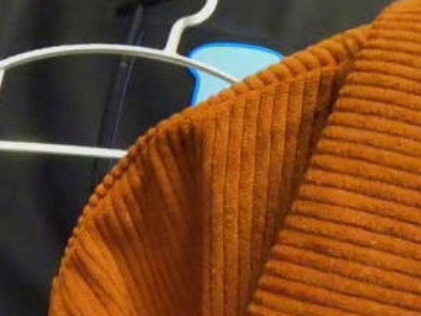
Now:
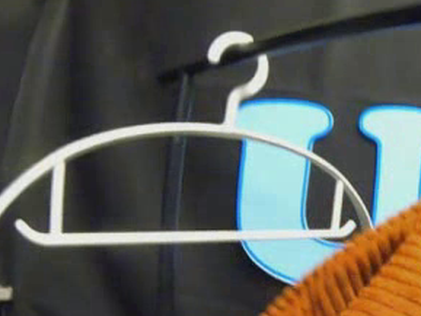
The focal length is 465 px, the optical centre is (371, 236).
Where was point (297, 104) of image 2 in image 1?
[254, 48]
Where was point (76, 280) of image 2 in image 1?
[20, 211]
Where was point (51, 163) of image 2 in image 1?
out of view
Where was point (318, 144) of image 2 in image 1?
hidden
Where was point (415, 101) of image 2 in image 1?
hidden
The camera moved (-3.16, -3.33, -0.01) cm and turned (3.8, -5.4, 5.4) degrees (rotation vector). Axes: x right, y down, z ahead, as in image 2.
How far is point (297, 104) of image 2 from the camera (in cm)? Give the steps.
Match in image 1: (254, 48)
Lens distortion: too large to triangulate
Depth by eye ≈ 65.9 cm
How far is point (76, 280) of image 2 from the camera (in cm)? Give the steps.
Match in image 1: (20, 211)
Lens distortion: too large to triangulate
Depth by eye ≈ 73.7 cm
